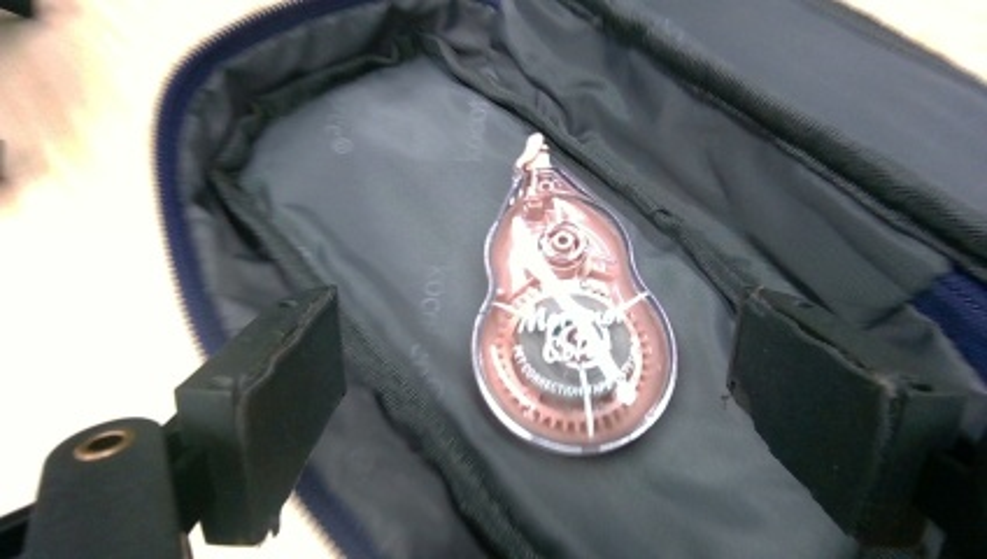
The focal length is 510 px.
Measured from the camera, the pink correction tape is 13.9cm away.
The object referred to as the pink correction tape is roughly 7.7cm long.
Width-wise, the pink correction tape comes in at 5.2cm.
